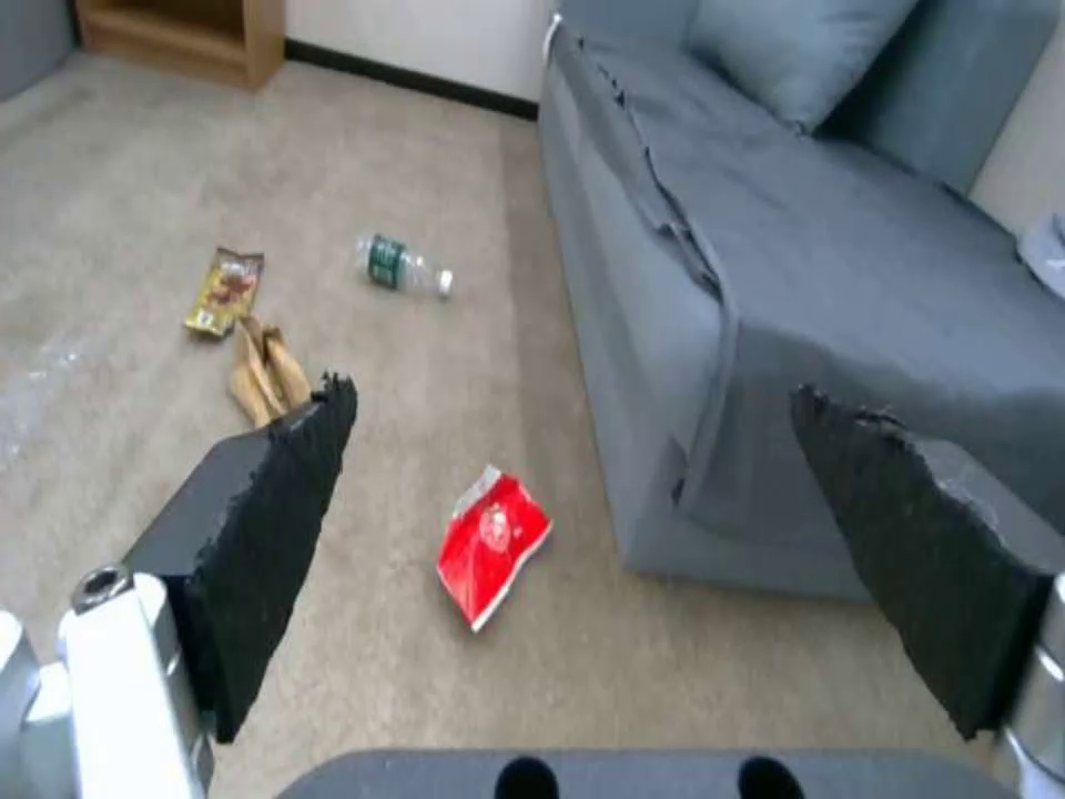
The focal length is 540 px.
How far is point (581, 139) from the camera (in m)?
0.984
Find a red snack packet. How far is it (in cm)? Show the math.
Location: (497, 528)
Opposite edges: (450, 592), (524, 488)
Apparent span = √((524 - 450)² + (592 - 488)²) = 128 px
Actual span ≈ 14.0 cm
Distance from the camera = focal length · actual span / apparent span = 540 · 14.0 / 128 = 59.1 cm
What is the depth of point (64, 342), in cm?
71.1
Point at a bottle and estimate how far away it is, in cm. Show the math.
Location: (386, 259)
Opposite edges: (356, 251), (450, 285)
Apparent span = √((450 - 356)² + (285 - 251)²) = 100 px
Actual span ≈ 17.3 cm
Distance from the camera = focal length · actual span / apparent span = 540 · 17.3 / 100 = 93.4 cm
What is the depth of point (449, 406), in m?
0.807
